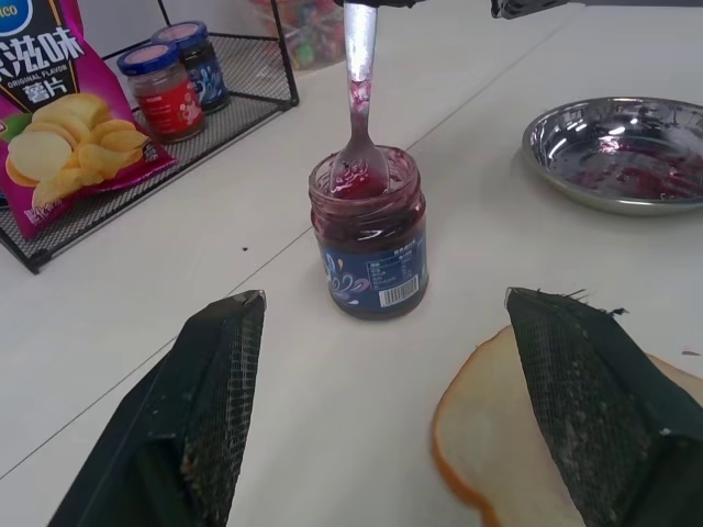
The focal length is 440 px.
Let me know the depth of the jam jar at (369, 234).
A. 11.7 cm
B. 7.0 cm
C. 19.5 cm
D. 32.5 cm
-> C.
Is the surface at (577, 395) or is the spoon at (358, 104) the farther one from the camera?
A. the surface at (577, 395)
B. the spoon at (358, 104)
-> B.
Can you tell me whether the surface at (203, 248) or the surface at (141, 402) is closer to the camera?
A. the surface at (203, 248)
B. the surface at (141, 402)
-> B.
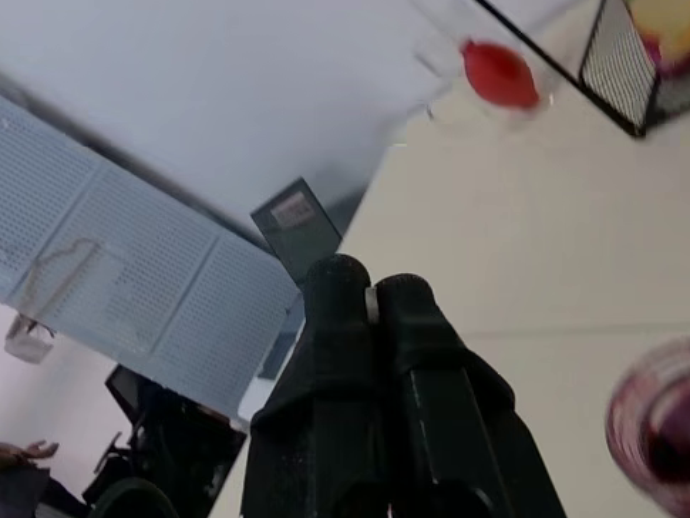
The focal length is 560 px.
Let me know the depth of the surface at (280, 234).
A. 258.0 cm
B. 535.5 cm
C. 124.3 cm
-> C.
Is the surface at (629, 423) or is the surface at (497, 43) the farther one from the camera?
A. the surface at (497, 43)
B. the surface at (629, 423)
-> A.
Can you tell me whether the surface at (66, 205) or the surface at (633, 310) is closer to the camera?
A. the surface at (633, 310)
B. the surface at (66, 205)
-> A.
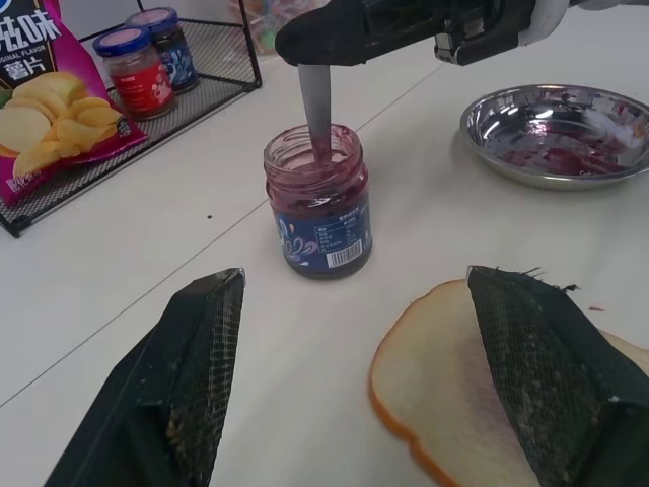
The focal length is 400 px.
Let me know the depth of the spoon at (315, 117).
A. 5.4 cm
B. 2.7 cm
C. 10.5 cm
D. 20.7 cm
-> D.
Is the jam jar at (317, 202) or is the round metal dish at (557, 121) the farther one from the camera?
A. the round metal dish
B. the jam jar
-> A.
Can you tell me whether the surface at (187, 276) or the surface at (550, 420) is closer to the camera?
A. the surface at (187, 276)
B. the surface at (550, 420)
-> B.
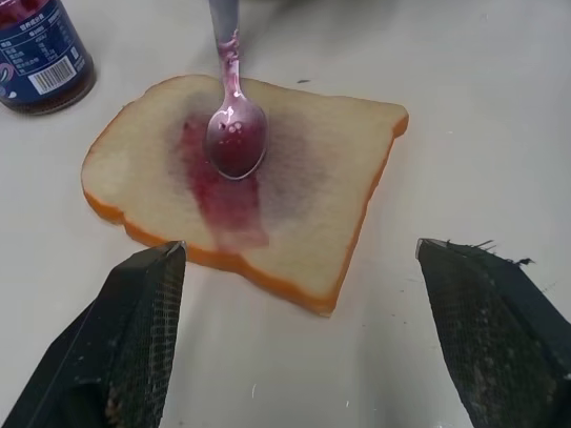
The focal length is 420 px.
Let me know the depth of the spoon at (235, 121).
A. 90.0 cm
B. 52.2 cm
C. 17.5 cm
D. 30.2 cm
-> C.
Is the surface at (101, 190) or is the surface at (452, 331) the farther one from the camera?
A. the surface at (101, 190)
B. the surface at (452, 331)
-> A.
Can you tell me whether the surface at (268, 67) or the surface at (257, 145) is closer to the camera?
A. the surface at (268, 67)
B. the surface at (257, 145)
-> B.
